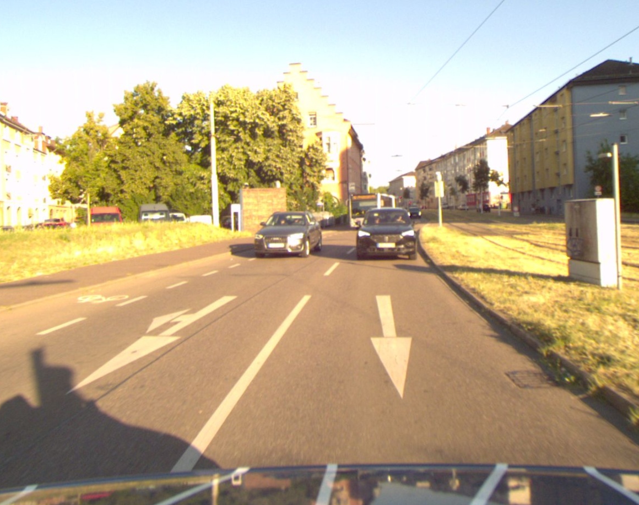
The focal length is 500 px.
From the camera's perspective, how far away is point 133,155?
49.3 m

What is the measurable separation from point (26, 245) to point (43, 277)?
244 cm

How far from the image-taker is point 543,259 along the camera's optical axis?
1591 centimetres

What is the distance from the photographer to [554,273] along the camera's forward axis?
12559 mm

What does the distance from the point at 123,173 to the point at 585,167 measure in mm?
49945

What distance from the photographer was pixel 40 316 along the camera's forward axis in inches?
338

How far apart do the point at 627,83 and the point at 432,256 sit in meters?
52.2

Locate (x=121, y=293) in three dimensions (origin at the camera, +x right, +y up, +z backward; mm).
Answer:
(-4173, -840, -10847)

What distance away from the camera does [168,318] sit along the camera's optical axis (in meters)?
8.21

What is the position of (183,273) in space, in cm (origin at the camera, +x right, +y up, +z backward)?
(-370, -54, -1392)

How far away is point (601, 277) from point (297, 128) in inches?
1764

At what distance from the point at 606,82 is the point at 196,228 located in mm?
50437

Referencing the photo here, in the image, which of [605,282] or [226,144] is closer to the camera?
[605,282]

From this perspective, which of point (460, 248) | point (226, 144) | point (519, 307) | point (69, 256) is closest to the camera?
point (519, 307)

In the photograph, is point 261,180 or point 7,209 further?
point 7,209

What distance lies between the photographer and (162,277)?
43.4ft

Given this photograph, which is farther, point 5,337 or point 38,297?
point 38,297

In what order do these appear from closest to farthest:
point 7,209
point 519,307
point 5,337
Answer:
point 5,337, point 519,307, point 7,209

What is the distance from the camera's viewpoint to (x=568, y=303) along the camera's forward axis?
7.95 meters

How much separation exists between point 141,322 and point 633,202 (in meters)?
54.3

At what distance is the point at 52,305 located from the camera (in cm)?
908

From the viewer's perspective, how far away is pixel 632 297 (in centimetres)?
931

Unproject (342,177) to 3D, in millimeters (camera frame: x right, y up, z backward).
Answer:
(3163, 9776, -63809)
